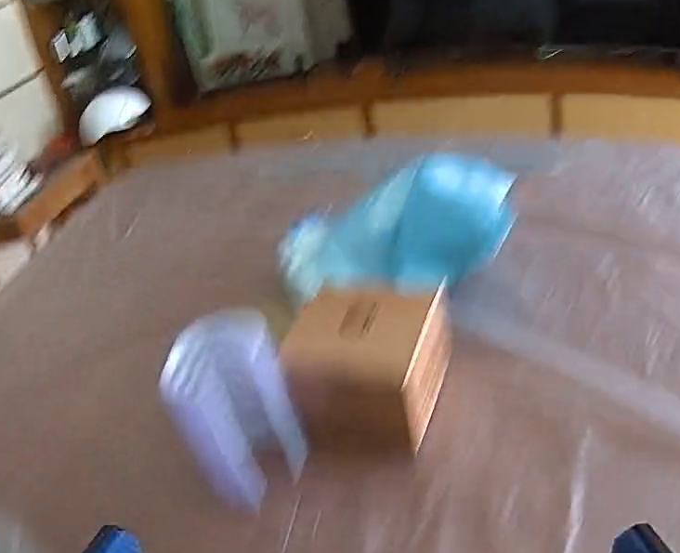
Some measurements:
(1) Pick the farther one: pixel (300, 533) or pixel (464, 211).
Solution: pixel (464, 211)
(2) Pick the farther one: pixel (611, 22) or pixel (482, 242).
Solution: pixel (611, 22)
(3) Pick the farther one: pixel (367, 305) or pixel (270, 533).
Solution: pixel (367, 305)
(4) How far is pixel (302, 527) located from pixel (367, 305)? In mm, please. Just the number.
Solution: 98
(5) What's the camera depth reading for pixel (302, 527)? In mm, please. Just the number.
Solution: 215
